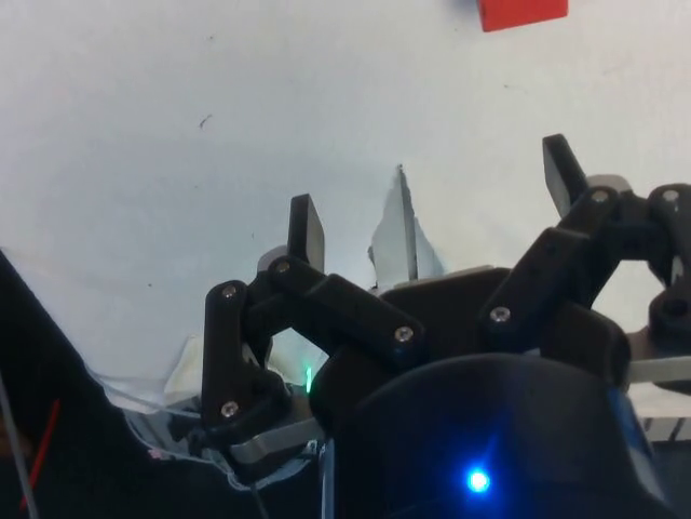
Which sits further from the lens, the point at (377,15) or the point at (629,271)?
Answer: The point at (629,271) is further away.
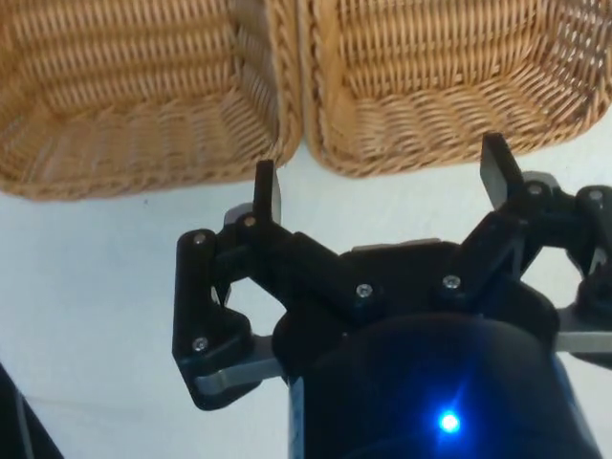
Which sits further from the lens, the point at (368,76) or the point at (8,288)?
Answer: The point at (8,288) is further away.
